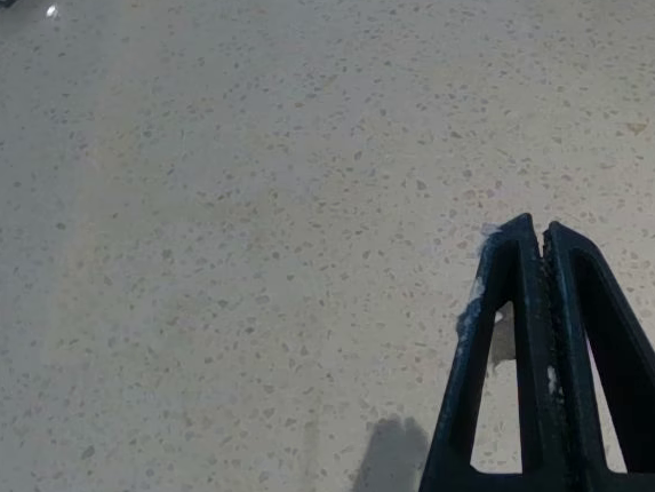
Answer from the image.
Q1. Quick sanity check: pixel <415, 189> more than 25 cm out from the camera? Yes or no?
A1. yes

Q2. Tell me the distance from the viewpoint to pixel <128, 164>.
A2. Pixel <128, 164> is at a depth of 35.4 cm.

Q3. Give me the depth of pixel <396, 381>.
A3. The depth of pixel <396, 381> is 27.8 cm.

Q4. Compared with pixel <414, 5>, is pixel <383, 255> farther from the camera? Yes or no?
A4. no

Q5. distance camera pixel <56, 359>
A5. The z-distance from the camera to pixel <56, 359> is 31.0 cm.

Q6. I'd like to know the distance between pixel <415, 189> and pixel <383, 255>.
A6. Pixel <415, 189> and pixel <383, 255> are 3.5 cm apart.

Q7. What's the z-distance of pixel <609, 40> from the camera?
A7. The camera's distance to pixel <609, 40> comes out to 34.8 cm.

